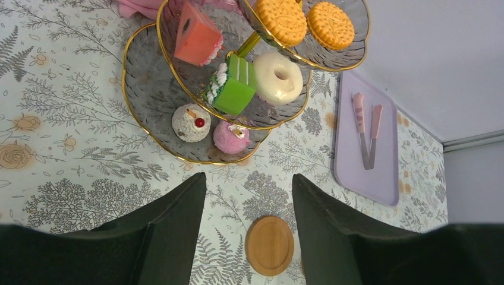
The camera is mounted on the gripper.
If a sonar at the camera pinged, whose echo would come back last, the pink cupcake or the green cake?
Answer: The pink cupcake
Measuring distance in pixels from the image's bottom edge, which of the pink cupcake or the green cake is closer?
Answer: The pink cupcake
